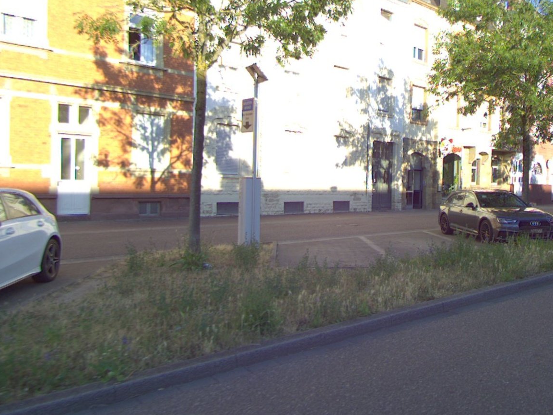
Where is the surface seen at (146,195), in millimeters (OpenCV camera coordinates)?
(-4516, -425, 17183)

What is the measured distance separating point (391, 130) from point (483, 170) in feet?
29.6

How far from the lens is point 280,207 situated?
2031 cm

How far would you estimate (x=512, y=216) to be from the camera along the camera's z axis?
11.5 meters

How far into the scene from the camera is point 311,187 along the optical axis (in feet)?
69.7

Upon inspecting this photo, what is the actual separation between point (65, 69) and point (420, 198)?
19046mm

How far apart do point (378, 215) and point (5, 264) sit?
16473 mm

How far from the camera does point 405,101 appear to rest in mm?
24945

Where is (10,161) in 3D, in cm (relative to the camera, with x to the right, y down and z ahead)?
(-782, -132, 1486)

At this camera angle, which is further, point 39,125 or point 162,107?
point 162,107

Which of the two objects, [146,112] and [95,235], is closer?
[95,235]

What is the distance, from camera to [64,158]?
16.0m

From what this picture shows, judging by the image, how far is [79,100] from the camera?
15.8m

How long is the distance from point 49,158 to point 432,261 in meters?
12.3

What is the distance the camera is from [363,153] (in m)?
23.0

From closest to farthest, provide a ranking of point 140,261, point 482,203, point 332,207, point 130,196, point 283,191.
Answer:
point 140,261 → point 482,203 → point 130,196 → point 283,191 → point 332,207

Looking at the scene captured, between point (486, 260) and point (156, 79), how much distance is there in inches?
520

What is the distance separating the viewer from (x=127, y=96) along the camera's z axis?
16.7 meters

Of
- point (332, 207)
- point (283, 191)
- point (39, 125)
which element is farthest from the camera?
point (332, 207)

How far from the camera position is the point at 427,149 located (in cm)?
2632

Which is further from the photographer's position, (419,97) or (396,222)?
(419,97)

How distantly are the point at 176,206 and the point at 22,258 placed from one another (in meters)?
11.1

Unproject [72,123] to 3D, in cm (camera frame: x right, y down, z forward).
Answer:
(-646, -259, 1577)
